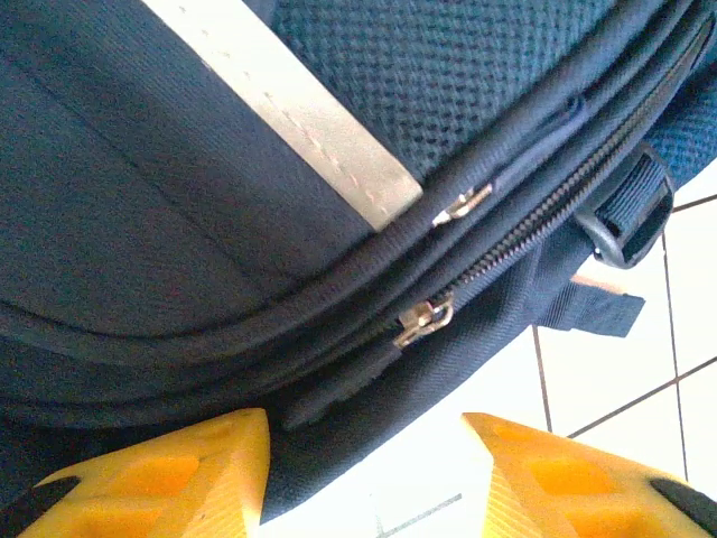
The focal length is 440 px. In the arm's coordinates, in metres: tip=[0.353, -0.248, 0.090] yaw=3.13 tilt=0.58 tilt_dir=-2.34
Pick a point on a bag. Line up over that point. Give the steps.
Bag: at (203, 266)
Spot straight below the gripper: (357, 428)
Gap right in the image: about -0.031 m
Gap up in the image: about 0.036 m
Image right, in the arm's axes = (cos(yaw), sin(yaw)) = (cos(3.13), sin(3.13)) = (-1.000, 0.012)
Image up, in the arm's axes = (-sin(yaw), cos(yaw)) = (-0.012, -1.000)
Move = gap right * image right + gap up * image up = -0.031 * (-1.000, 0.012) + 0.036 * (-0.012, -1.000) = (0.031, -0.036) m
Goal = tip + move = (0.353, -0.248) + (0.031, -0.036) = (0.384, -0.284) m
Distance to move = sqrt(0.031^2 + (-0.036)^2) = 0.048 m
Lined up already (within 0.02 m)? 0.048 >= 0.02, so no
